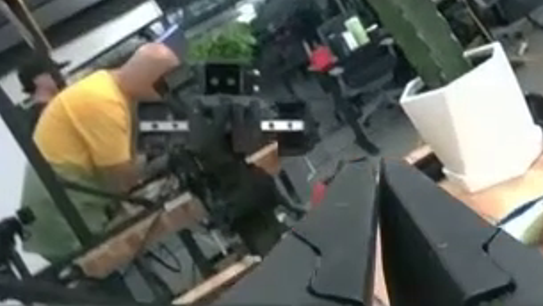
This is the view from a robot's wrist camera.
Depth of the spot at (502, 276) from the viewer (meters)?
0.064m
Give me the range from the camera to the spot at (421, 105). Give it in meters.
0.669m
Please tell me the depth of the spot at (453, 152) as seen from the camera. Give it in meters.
0.685m
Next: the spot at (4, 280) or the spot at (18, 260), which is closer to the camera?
The spot at (4, 280)
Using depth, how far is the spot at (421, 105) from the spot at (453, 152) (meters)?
0.071m
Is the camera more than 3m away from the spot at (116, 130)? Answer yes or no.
No
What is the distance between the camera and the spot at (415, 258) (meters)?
0.081m
